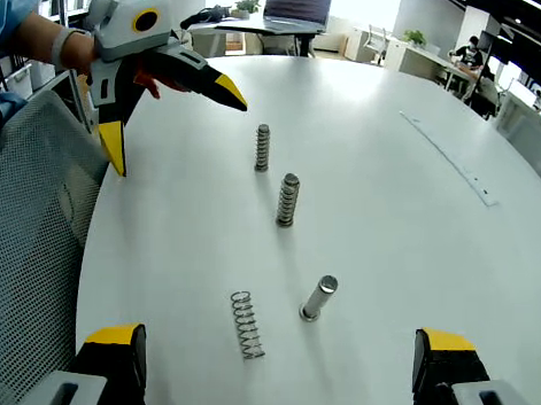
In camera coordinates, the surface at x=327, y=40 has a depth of 12.2 ft.
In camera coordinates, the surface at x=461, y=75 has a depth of 7.3 ft.
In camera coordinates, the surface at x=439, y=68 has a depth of 9.0 ft.
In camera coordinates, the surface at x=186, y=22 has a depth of 6.8 ft.
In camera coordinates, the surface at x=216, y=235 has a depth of 0.7 ft.
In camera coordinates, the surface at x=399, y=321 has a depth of 0.6 ft.
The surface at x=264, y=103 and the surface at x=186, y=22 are 8.8 ft apart.
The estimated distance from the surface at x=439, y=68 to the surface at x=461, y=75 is 2.2 ft.
